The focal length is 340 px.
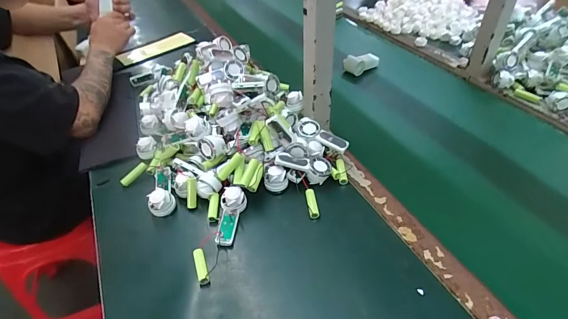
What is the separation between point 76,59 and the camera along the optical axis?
1156 mm

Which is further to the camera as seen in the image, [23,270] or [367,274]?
[23,270]

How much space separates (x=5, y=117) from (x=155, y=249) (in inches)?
14.50

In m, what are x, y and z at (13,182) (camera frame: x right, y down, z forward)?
(-0.527, 0.045, 0.663)

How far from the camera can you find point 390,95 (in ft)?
2.720

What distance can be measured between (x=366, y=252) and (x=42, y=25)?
1.162m

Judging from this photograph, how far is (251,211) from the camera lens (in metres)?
0.561

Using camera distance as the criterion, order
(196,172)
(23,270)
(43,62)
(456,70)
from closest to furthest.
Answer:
(196,172) < (456,70) < (23,270) < (43,62)

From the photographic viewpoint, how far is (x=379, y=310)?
421 mm

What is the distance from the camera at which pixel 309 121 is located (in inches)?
24.96

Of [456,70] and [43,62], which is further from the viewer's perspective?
[43,62]

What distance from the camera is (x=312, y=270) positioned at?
464 millimetres

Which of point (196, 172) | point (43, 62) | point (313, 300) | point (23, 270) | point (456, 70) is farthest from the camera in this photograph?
point (43, 62)

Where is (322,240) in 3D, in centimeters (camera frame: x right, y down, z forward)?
(5.6, 11.7, 49.6)

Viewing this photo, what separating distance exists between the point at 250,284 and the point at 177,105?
36.5 centimetres

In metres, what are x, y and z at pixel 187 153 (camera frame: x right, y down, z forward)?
(-0.179, -0.011, 0.633)

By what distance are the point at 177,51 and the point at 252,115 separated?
1.575 feet

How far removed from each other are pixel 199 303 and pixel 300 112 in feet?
1.370

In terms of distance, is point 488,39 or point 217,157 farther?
point 488,39

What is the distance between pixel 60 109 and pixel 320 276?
585mm

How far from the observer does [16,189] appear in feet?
2.213

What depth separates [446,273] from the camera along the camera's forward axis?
44.8 cm

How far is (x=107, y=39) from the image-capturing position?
91.2cm
